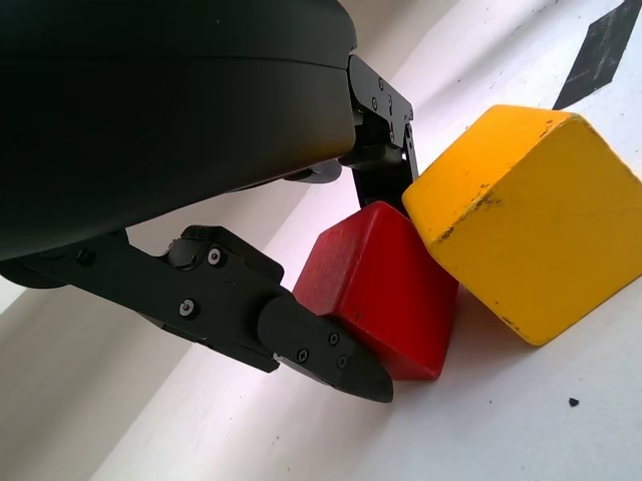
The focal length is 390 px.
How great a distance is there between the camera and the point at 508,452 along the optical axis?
0.345 feet

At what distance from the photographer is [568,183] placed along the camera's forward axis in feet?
0.333

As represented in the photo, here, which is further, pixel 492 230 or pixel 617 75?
pixel 617 75

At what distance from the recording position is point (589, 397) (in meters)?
0.099

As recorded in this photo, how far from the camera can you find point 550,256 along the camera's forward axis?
0.357 feet

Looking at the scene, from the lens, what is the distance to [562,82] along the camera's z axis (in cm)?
19.9

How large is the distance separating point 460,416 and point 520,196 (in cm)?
7.0

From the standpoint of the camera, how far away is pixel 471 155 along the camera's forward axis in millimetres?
123

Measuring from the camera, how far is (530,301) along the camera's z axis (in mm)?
114

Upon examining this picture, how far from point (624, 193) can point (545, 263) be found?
26 millimetres

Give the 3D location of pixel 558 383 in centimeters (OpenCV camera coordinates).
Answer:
(6.4, 4.0, 10.5)

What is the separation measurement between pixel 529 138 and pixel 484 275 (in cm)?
3.9

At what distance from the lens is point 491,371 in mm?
126

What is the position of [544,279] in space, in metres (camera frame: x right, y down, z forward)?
(0.064, 0.012, 0.111)

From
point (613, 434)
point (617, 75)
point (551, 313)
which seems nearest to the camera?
point (613, 434)

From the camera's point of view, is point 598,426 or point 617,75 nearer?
point 598,426

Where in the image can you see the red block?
[385, 287]
